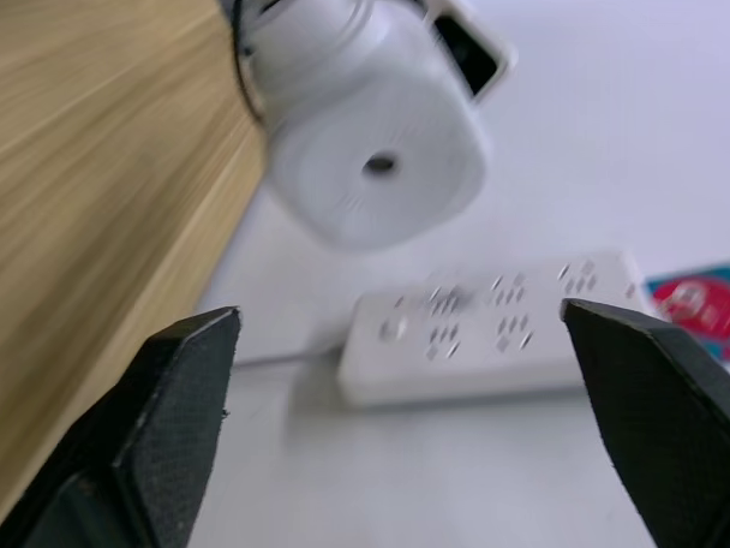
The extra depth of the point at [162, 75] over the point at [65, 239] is 150 millimeters.
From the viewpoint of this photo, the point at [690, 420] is 64 millimeters away.
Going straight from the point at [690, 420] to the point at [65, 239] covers 376 millimeters.
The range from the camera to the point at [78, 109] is 363 millimeters.
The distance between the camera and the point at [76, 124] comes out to 359 millimeters.
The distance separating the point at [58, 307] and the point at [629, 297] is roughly 351 millimeters.
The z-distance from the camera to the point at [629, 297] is 223 millimeters.
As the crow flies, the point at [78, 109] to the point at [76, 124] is 13 millimeters.
